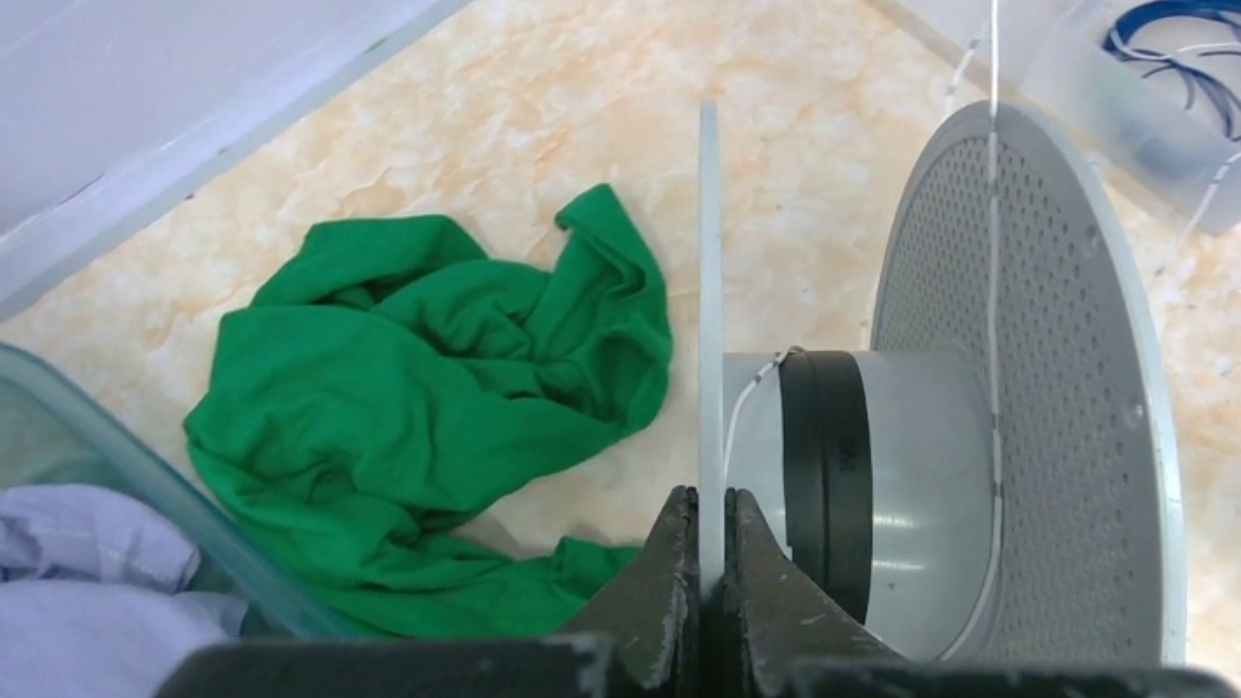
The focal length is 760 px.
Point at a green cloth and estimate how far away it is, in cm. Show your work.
Position in the image: (433, 372)
Opposite edges: (193, 460), (662, 397)
Size in the image = sqrt((662 - 193)^2 + (460 - 397)^2) = 473 px
True size: about 20.6 cm
Distance = focal length * true size / size in the image = 760 * 20.6 / 473 = 33.1 cm
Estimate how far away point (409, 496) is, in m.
0.345
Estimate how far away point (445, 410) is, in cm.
35.7
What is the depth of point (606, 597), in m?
0.092
